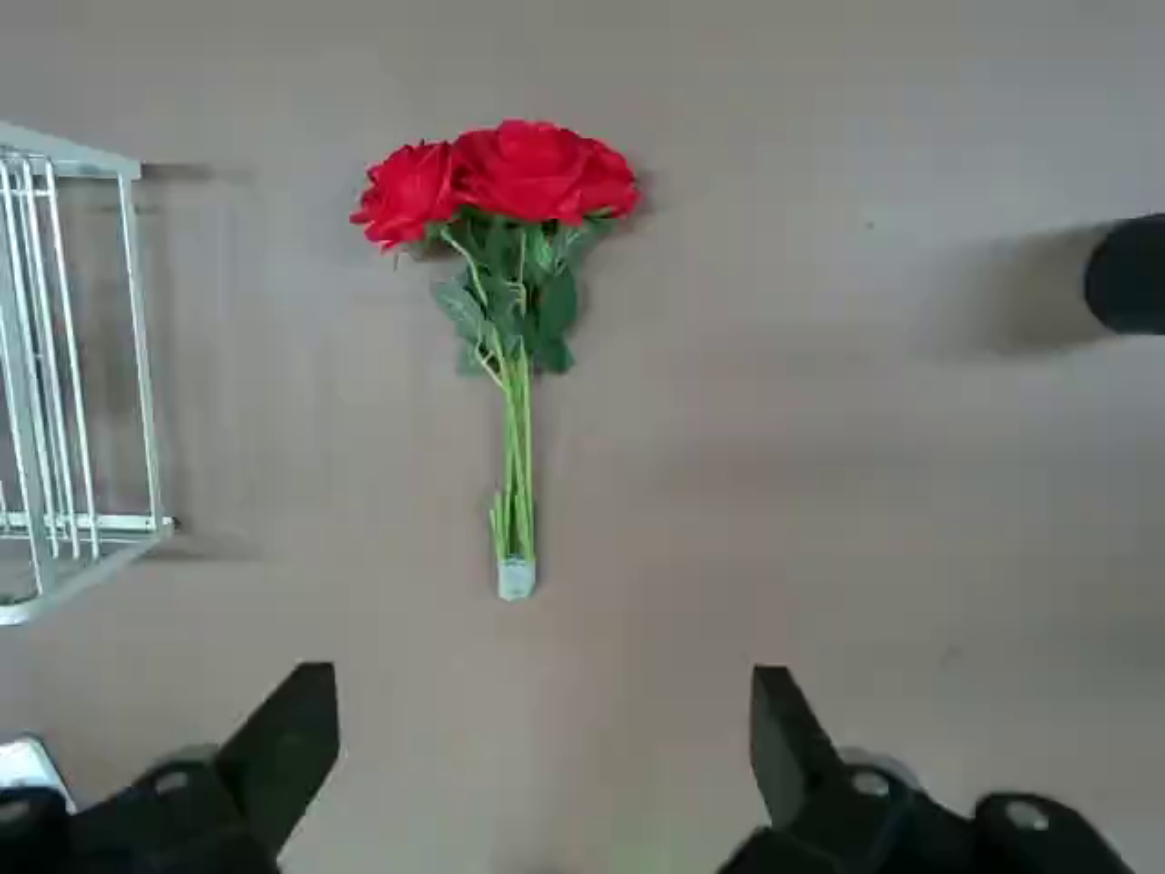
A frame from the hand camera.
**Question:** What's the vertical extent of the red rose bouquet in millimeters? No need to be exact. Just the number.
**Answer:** 104

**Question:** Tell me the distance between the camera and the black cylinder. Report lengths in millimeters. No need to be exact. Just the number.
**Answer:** 550

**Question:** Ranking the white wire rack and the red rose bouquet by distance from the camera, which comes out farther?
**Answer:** white wire rack

